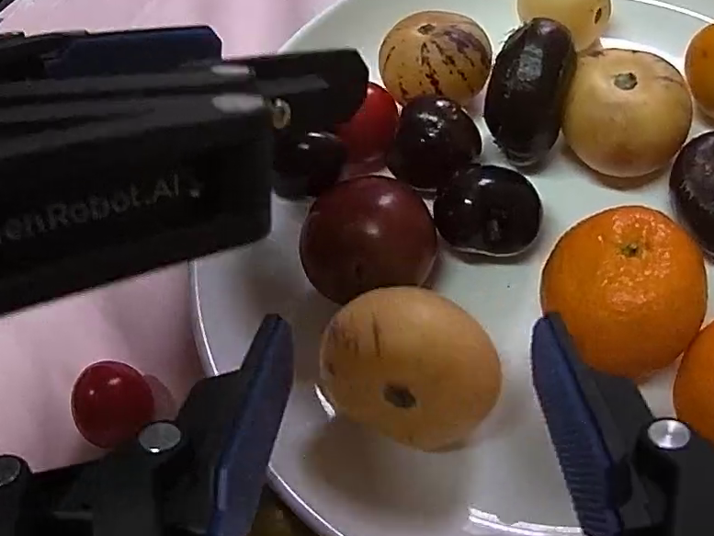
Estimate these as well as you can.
Do you know how wide the small matte yellow-brown round fruit at [410, 365] is?
0.044 metres.

Width across the dark plum at [486, 211], please.
0.032 metres.

Which is nearer to us in this shot, the dark plum at [486, 211] or the small matte yellow-brown round fruit at [410, 365]?
The small matte yellow-brown round fruit.

Estimate depth: the white plate.
0.130 metres.

